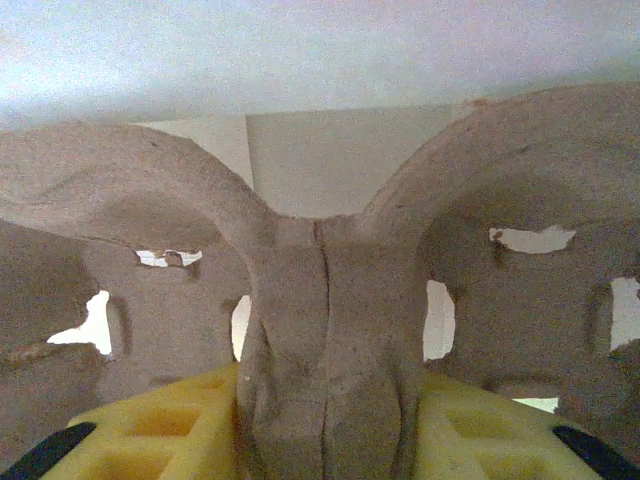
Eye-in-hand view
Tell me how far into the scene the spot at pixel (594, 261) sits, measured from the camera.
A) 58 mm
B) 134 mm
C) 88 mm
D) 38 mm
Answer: C
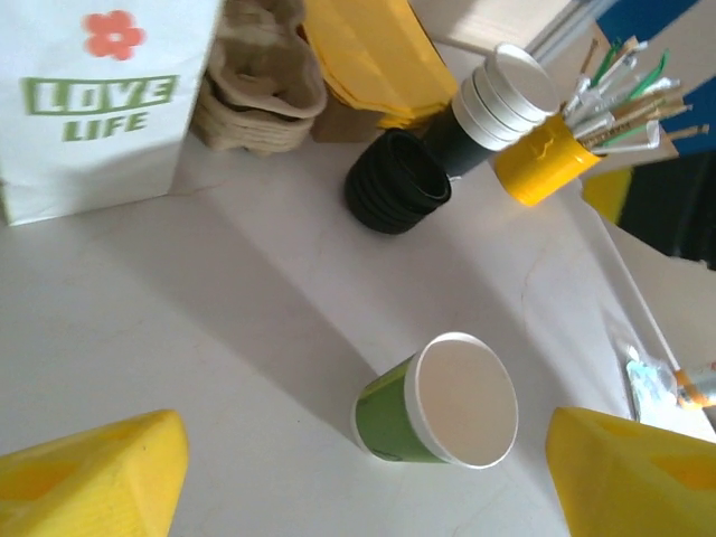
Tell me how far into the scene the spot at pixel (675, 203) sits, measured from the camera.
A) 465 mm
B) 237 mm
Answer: B
